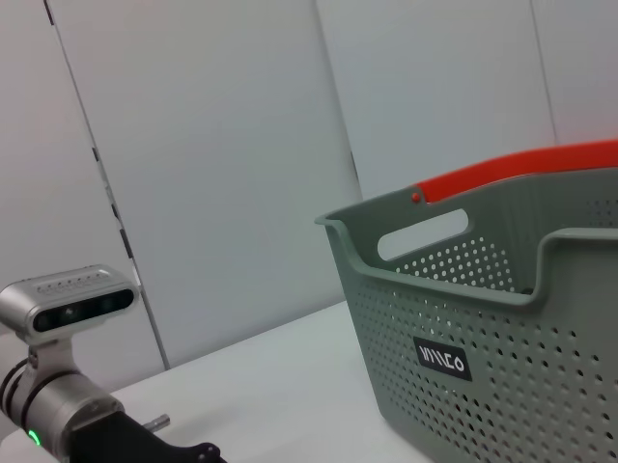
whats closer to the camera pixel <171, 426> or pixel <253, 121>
pixel <171, 426>
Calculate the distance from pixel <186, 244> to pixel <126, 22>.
approximately 0.321 m
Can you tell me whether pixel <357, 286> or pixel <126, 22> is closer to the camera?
pixel <357, 286>
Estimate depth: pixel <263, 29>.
approximately 0.878 m
